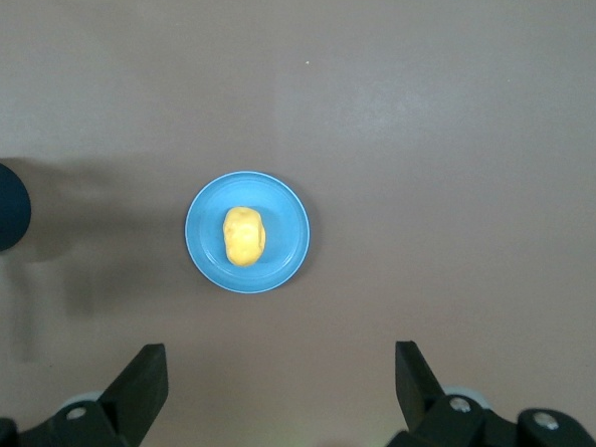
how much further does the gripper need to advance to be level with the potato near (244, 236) About 16.5 inches
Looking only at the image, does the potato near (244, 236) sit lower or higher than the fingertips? Higher
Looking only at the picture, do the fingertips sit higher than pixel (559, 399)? Yes
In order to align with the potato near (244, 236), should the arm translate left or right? Left
